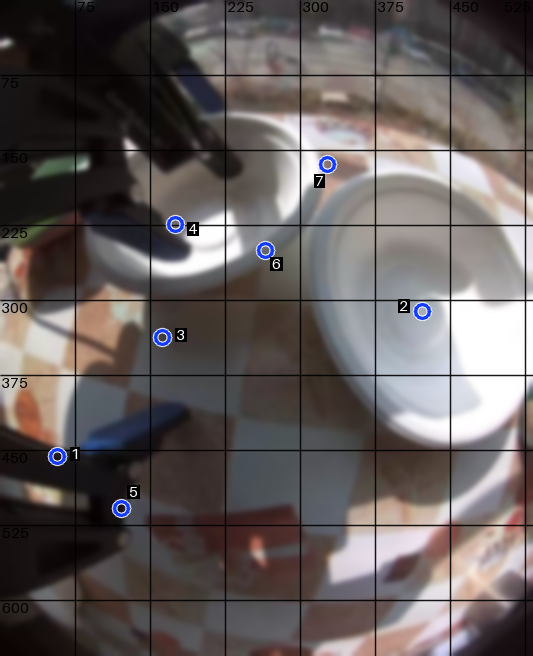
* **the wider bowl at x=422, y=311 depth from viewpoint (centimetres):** 11.5
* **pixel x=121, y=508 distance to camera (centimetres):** 6.0
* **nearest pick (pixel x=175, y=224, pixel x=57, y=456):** pixel x=57, y=456
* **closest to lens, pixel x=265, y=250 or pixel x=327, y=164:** pixel x=265, y=250
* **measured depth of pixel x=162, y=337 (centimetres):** 13.4
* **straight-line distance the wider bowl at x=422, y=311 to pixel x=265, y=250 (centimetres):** 9.0
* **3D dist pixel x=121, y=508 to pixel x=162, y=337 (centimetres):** 9.2
